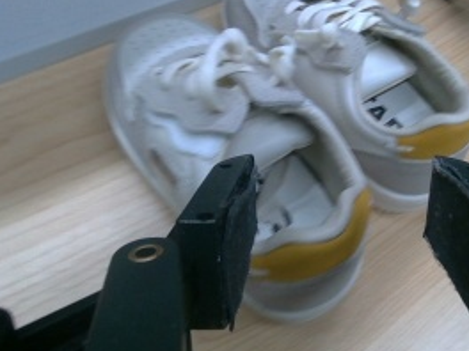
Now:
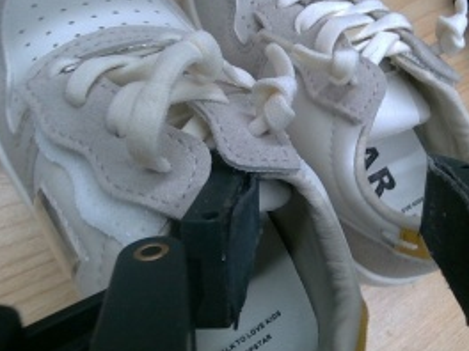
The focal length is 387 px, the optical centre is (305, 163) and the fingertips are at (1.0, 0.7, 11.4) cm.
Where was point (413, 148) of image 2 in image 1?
[412, 100]
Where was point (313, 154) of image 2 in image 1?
[323, 102]
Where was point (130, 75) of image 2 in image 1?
[195, 67]
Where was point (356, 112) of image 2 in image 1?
[346, 64]
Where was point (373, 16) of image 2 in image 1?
[352, 5]
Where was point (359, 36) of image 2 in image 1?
[343, 19]
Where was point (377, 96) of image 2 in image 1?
[360, 51]
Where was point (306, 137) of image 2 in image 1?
[319, 93]
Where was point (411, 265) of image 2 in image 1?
[415, 169]
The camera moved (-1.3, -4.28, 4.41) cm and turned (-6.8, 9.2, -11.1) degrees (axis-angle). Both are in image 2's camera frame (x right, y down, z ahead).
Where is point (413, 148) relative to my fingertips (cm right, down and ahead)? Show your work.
In image 1: (412, 100)
Lens distortion: small
With the camera's turn undone = (412, 100) rotated by (6.8, -9.2, 11.1) degrees = (364, 71)
Disparity in y = 71 − 148 = -77 px
Pixels from centre = 71 − 163 = -92 px
Depth = (focal length × move down − pixels from centre × move ahead) / disparity = (387 × (-4.28) − (-92) × 4.41) / (-77) = (-1656.36 − (-405.72)) / (-77) = -1250.64 / (-77) = 16.2 cm
Right of the camera = (x − centre x) × depth / focal length = (413 − 305) × 16.2 / 387 = 4.5 cm
Down from the camera = (y − centre y) × depth / focal length = (148 − 163) × 16.2 / 387 = -0.6 cm
Offset = (right, down, depth) − fingertips = (4.5, -0.6, 16.2) − (1.0, 0.7, 11.4) = (3.5, -1.3, 4.8) cm
Between the fingers? no
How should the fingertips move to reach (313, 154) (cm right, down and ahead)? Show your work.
In image 1: (323, 102)
Lens distortion: small
With the camera's turn undone = (323, 102) rotated by (6.8, -9.2, 11.1) degrees = (277, 52)
Disparity in y = 52 − 154 = -102 px
Pixels from centre = 52 − 163 = -111 px
Depth = (focal length × move down − pixels from centre × move ahead) / disparity = (387 × (-4.28) − (-111) × 4.41) / (-102) = (-1656.36 − (-489.51)) / (-102) = -1166.85 / (-102) = 11.4 cm
Right of the camera = (x − centre x) × depth / focal length = (313 − 305) × 11.4 / 387 = 0.2 cm
Down from the camera = (y − centre y) × depth / focal length = (154 − 163) × 11.4 / 387 = -0.3 cm
Offset = (right, down, depth) − fingertips = (0.2, -0.3, 11.4) − (1.0, 0.7, 11.4) = (-0.8, -1.0, 0.0) cm
Between the fingers? yes
